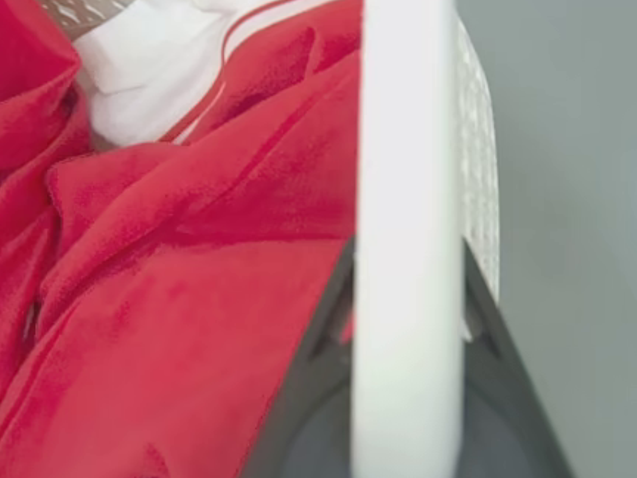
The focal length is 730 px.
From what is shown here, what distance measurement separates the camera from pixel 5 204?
22.8 centimetres

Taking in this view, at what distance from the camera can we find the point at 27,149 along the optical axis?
23.4 centimetres

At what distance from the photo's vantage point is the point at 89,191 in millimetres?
225

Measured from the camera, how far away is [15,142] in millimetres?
230

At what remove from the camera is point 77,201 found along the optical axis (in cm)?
22.7
